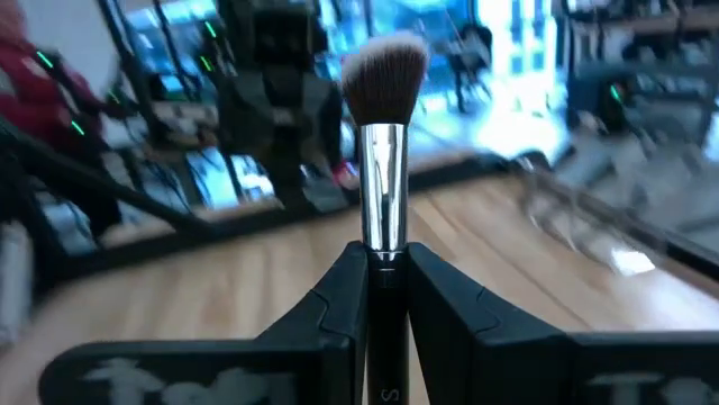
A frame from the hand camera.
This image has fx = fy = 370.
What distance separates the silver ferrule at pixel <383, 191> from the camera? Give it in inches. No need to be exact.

Its depth is about 4 in.

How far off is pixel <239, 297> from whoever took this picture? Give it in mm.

I'd say 437 mm.

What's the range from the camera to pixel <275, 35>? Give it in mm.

The camera is 284 mm from pixel <275, 35>.

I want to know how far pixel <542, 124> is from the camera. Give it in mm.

Looks like 3330 mm.

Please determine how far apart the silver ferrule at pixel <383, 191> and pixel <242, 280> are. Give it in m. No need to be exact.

Somewhere around 0.42 m.

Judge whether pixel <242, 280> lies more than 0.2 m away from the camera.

yes

